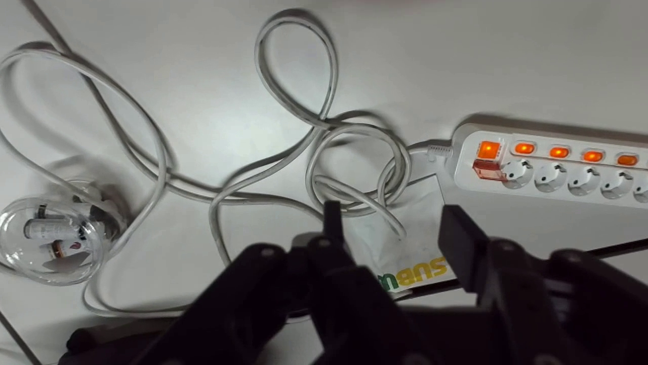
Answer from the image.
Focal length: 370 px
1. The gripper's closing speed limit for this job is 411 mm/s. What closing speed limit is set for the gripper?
411 mm/s
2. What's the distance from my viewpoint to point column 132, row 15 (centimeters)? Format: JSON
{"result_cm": 39.9}
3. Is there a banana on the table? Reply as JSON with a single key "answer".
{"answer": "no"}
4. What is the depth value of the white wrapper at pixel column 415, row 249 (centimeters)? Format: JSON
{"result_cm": 51.7}
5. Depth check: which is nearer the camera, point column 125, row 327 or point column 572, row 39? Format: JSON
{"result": "point column 572, row 39"}
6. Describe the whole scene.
A long pale cable lies in loops across a white surface, with a white power strip with orange switches on the right. On the left is a clear rounded container with small items inside, and a white paper item with yellow and green lettering lies near the middle. Dark gripper parts cover much of the bottom of the view.
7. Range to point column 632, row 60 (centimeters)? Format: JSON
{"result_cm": 42.9}
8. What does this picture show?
A dark robot gripper is over a white surface with a looped cable, a power strip, a clear container and a printed white paper item.
